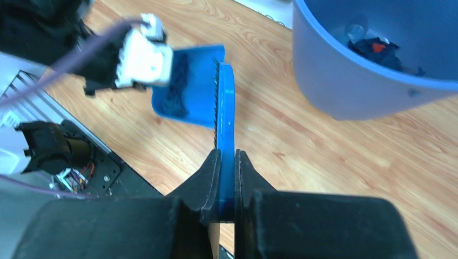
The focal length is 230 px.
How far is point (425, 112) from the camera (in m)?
0.40
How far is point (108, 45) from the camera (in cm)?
27.9
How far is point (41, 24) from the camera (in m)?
0.22
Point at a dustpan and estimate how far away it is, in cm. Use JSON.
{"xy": [183, 101], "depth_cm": 37.2}
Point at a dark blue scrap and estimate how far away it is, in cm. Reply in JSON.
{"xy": [384, 58], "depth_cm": 38.4}
